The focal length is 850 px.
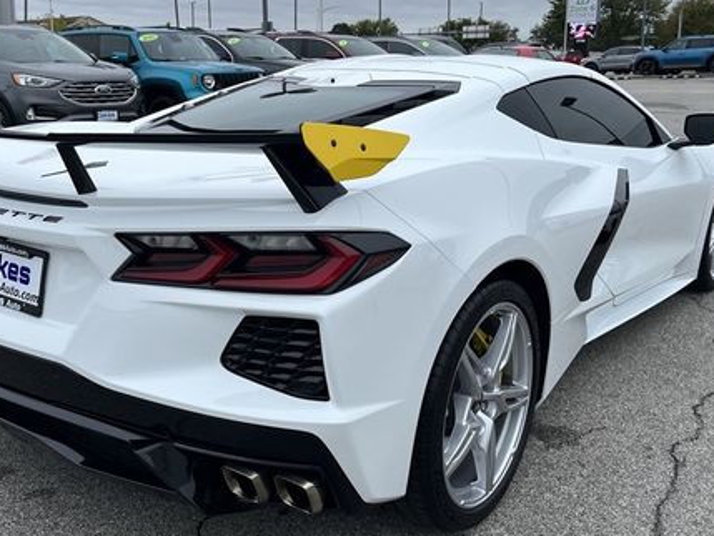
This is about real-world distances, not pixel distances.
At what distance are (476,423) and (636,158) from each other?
1.68 metres

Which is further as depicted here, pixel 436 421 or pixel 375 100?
pixel 375 100

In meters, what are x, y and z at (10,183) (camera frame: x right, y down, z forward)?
(-0.97, -0.23, 2.33)

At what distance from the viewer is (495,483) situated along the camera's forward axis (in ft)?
8.77

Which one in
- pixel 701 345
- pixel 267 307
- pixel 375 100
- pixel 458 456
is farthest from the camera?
pixel 701 345

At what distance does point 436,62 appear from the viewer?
358 cm

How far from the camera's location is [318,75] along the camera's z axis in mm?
3630

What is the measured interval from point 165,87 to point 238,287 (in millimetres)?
10389

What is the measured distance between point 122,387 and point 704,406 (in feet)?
7.98

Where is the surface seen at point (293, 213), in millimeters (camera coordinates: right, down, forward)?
(-149, -128, 2001)

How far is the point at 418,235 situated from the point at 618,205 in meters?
1.47

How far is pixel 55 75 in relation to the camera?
9496mm

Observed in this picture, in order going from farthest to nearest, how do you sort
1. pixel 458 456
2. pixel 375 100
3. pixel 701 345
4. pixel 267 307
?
pixel 701 345
pixel 375 100
pixel 458 456
pixel 267 307

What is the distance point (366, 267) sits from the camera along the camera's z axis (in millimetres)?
2030

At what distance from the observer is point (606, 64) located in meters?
40.4

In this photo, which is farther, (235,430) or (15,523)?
(15,523)

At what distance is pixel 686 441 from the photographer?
3200 mm

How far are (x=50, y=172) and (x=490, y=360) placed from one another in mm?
1398

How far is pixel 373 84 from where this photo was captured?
337 cm

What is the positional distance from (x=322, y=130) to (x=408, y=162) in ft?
1.61

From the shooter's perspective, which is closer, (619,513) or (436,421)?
(436,421)

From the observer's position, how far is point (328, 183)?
6.55ft

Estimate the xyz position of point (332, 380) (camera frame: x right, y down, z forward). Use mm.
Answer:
(-59, 261, 2009)
